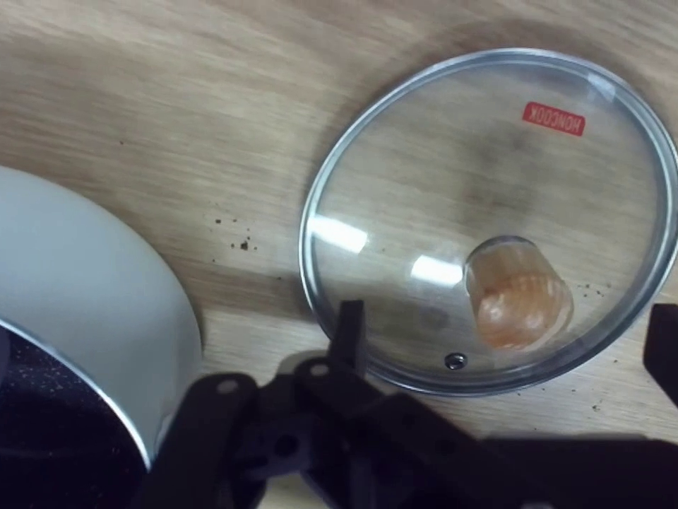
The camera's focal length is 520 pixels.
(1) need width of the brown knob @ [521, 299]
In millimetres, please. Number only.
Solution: 35
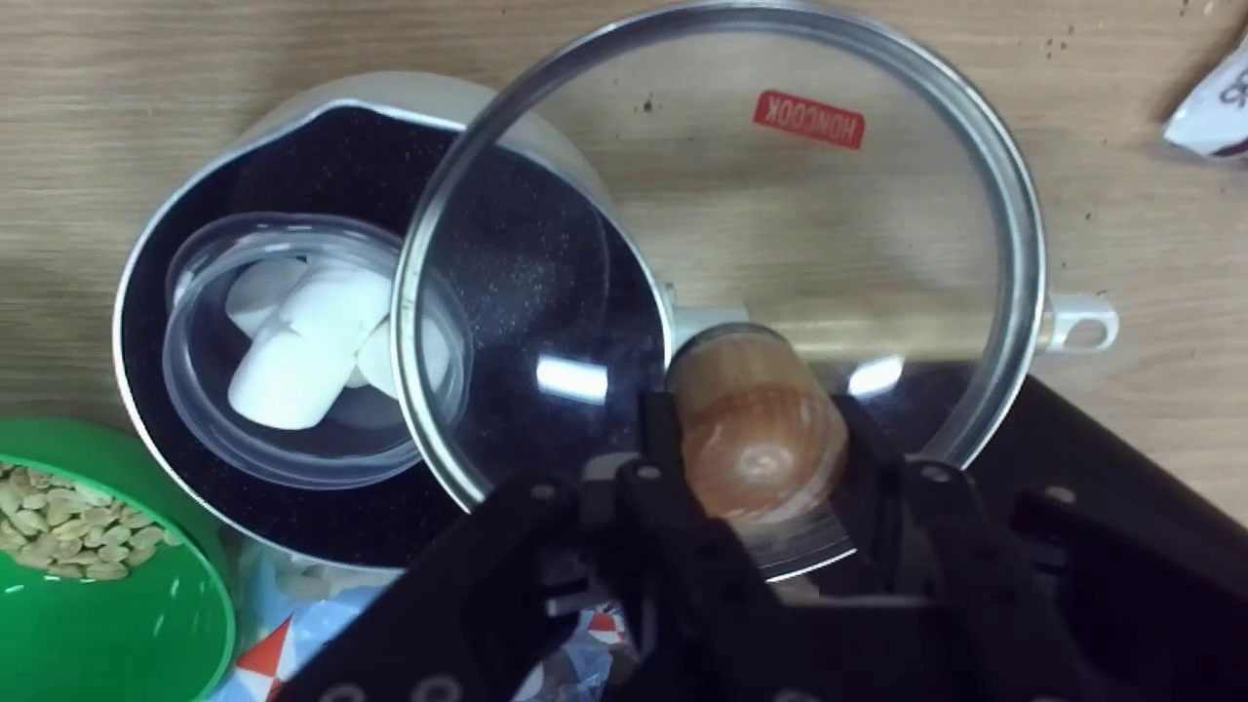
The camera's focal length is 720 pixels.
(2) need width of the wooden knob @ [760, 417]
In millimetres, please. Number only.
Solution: 33
